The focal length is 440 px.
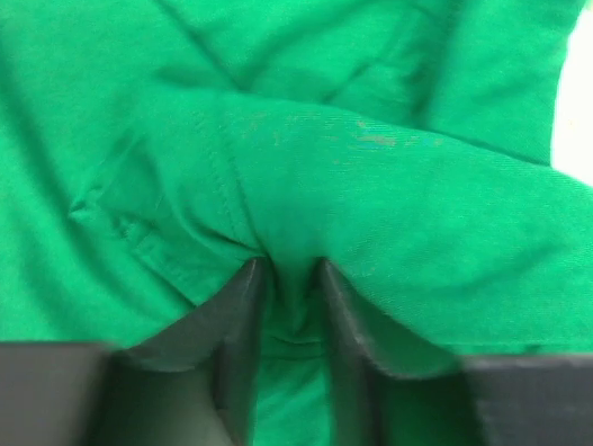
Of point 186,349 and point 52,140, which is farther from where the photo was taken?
point 52,140

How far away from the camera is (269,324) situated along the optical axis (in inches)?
5.68

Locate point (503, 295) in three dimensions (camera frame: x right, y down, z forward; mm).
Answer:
(69, 24, 147)

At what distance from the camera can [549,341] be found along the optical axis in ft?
0.483

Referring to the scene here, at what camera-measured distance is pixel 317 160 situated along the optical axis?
0.137 meters

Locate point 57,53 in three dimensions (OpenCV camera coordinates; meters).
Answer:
(-0.072, -0.051, 0.132)

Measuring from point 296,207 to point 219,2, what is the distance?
0.068 meters

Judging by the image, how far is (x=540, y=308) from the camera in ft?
0.478

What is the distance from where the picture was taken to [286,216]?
13.8cm

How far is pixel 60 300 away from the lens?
0.143m

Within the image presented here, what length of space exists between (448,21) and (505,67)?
23 mm

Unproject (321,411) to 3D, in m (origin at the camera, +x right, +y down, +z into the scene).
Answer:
(0.008, 0.063, 0.147)

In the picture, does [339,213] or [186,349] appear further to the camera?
[339,213]

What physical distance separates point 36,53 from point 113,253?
0.065 m

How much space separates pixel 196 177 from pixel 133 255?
0.034 metres

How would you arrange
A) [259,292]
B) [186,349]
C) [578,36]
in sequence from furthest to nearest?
[578,36]
[259,292]
[186,349]

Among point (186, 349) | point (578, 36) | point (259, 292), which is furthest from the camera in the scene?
point (578, 36)

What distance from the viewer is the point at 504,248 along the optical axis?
0.144m

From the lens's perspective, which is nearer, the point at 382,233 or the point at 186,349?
the point at 186,349

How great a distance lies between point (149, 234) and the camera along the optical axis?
14.2cm

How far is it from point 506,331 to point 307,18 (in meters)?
0.120

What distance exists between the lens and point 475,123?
14.2 centimetres

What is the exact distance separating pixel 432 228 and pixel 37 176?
0.413 feet
